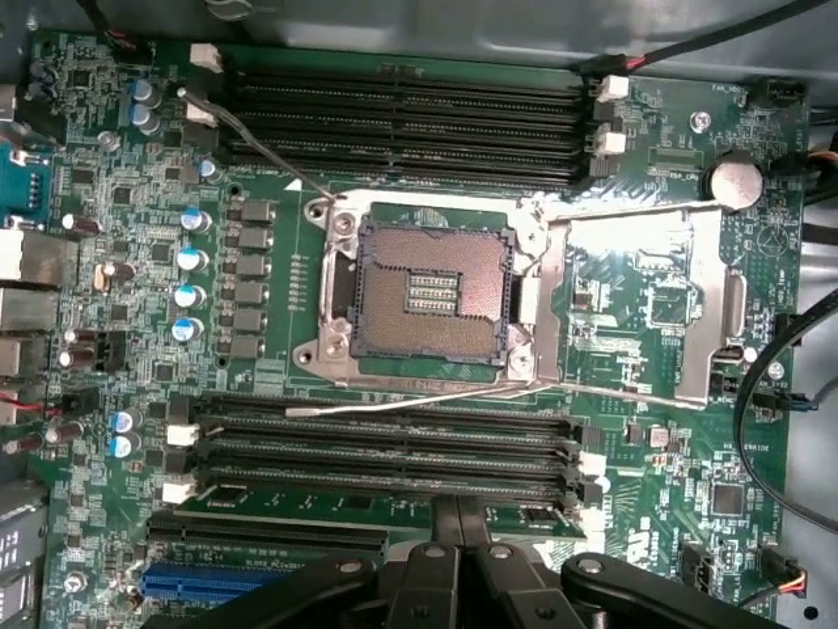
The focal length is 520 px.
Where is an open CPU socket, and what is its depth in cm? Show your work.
Pixel: (426, 288)
Edges: (319, 285), (550, 301)
Size in pixels = √((550 − 319)² + (301 − 285)²) = 232 px
Actual size ≈ 8.7 cm
Distance from the camera = focal length × actual size / size in pixels = 520 × 8.7 / 232 = 19.5 cm
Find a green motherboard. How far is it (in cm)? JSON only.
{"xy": [118, 197], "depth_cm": 19.9}
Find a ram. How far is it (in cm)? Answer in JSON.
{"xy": [327, 501], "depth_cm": 18.7}
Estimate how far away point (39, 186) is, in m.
0.195
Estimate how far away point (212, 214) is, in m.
0.200
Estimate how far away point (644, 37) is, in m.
0.179
